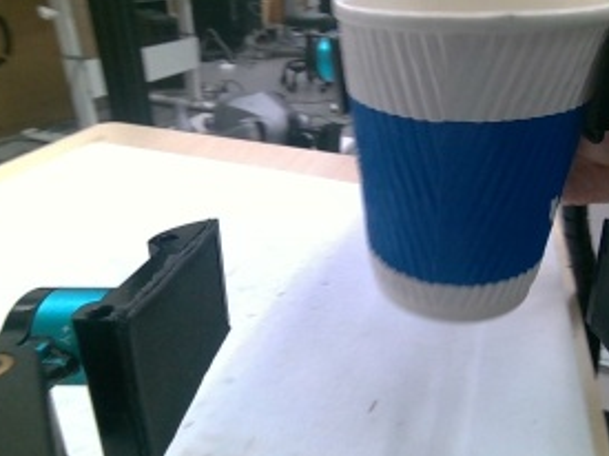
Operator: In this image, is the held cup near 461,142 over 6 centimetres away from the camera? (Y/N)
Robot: Y
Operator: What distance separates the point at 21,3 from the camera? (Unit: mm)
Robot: Maybe 2308 millimetres.
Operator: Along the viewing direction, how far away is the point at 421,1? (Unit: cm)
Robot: It's roughly 15.2 centimetres from the lens.
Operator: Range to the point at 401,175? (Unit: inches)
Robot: I'd say 5.0 inches.
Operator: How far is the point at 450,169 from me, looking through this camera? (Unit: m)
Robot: Its depth is about 0.120 metres.
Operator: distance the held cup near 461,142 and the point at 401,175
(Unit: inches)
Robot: Around 0.8 inches.
